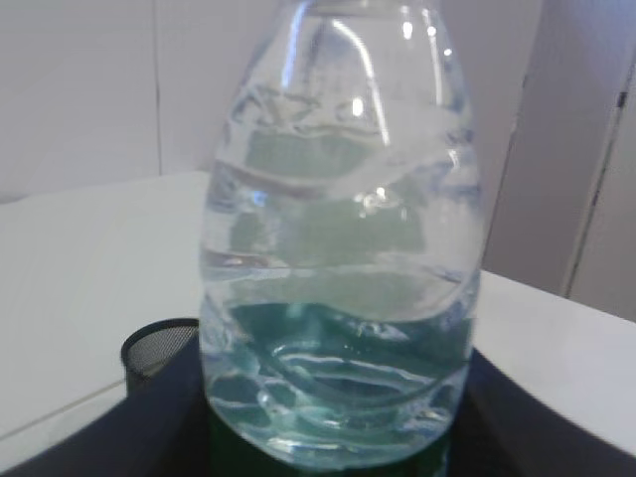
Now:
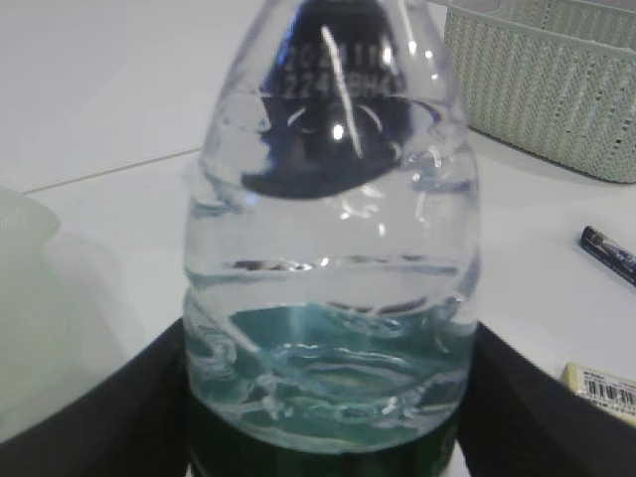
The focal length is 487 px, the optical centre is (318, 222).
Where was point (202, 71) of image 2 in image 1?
[66, 322]
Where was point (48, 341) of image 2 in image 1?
out of view
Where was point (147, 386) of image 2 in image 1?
on the gripper
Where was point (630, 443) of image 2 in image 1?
on the gripper
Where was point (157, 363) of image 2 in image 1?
on the gripper
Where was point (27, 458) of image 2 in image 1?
on the gripper
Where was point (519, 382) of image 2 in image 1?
on the gripper
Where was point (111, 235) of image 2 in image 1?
out of view
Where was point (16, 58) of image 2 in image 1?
out of view
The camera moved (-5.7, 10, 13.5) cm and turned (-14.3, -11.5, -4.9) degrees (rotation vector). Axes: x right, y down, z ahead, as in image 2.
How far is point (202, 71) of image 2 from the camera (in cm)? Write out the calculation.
Same point in image 1: (66, 322)
Lens distortion: small
With the camera's turn undone = (66, 322) rotated by (14.3, 11.5, 4.9) degrees = (181, 180)
Parallax in y = 180 - 71 = 109 px
Pixels from centre = 180 - 222 = -42 px
Depth = (focal length × move down - pixels from centre × move ahead) / parallax = (487 × 10 - (-42) × 13.5) / 109 = (4870 - (-567)) / 109 = 5437 / 109 = 49.9 cm
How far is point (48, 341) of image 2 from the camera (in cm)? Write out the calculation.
Same point in image 1: out of view, so can't triangulate
Depth by eye ≈ 20.9 cm
